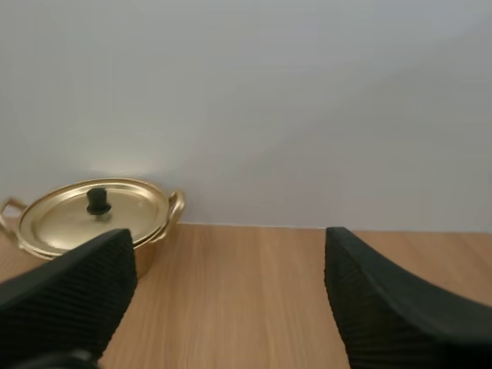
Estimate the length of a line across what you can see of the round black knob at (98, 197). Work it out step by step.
True span ≈ 3.1 cm
Edge pixels: (98, 188), (98, 214)
Apparent span = 214 - 188 = 26 px
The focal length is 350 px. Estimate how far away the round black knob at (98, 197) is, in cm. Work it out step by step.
Depth = focal length * true span / apparent span = 350 * 3.1 / 26 = 41.7 cm
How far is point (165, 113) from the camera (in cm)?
46.7
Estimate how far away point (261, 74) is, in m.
0.455
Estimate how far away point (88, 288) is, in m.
0.089
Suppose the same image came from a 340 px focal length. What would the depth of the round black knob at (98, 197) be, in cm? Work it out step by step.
Depth = focal length * true span / apparent span = 340 * 3.1 / 26 = 40.5 cm
